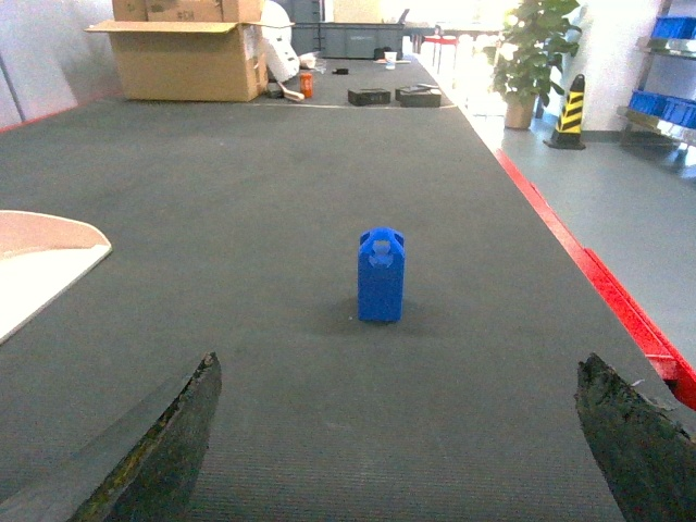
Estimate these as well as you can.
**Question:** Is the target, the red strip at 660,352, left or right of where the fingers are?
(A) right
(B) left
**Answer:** A

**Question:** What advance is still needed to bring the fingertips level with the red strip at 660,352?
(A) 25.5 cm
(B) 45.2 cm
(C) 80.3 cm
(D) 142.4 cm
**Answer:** A

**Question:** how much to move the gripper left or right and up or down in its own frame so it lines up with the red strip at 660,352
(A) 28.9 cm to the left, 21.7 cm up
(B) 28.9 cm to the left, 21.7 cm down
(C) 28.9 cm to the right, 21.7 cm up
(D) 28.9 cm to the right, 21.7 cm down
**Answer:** D

